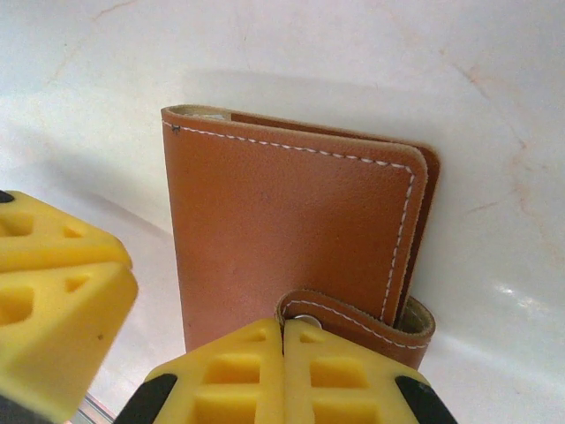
(1) Need the closer of the spot at (123, 120) and the spot at (249, 169) to the camera.
Solution: the spot at (249, 169)
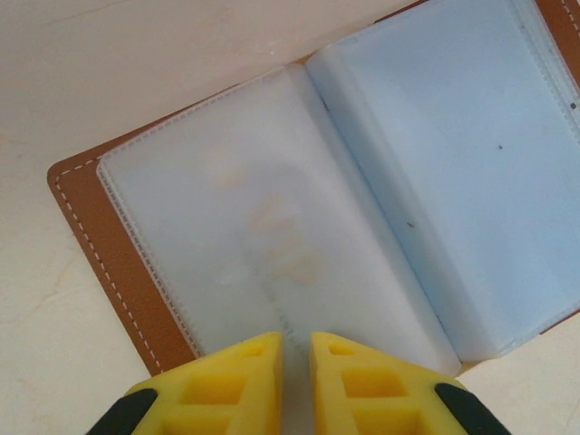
(2) Need the closer of the spot at (207, 229) and the spot at (452, 412) to the camera.
Solution: the spot at (452, 412)
